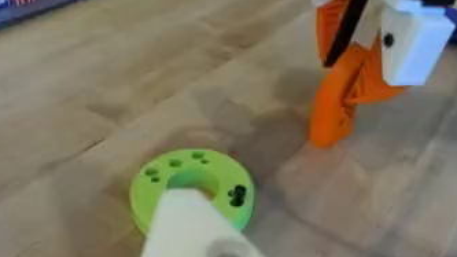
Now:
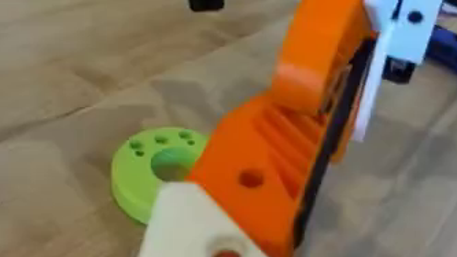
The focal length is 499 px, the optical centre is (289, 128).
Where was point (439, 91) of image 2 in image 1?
[453, 70]
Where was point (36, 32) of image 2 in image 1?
[48, 75]
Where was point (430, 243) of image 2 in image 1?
[456, 230]
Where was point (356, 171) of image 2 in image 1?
[373, 166]
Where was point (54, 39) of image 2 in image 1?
[65, 79]
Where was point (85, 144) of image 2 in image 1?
[104, 177]
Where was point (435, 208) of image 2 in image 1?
out of view
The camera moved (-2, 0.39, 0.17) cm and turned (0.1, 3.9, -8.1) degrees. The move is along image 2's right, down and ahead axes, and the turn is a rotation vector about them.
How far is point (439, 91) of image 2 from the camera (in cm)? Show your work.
Match in image 1: (453, 70)
Lens distortion: small
Corrected for the turn = (453, 70) rotated by (-0.1, -3.9, 8.1) degrees = (422, 93)
Parallax in x = 422 − 439 = -17 px
Pixels from centre = 422 − 289 = 133 px
Depth = (focal length × move right − pixels from centre × move ahead) / parallax = (499 × (-2) − 133 × 0.17) / (-17) = (-998 − 22.61) / (-17) = -1020.61 / (-17) = 60.0 cm
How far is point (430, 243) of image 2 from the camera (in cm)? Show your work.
Match in image 1: (456, 230)
Lens distortion: small
Corrected for the turn = (456, 230) rotated by (-0.1, -3.9, 8.1) degrees = (404, 249)
Parallax in x = 404 − 430 = -26 px
Pixels from centre = 404 − 289 = 115 px
Depth = (focal length × move right − pixels from centre × move ahead) / parallax = (499 × (-2) − 115 × 0.17) / (-26) = (-998 − 19.55) / (-26) = -1017.55 / (-26) = 39.1 cm
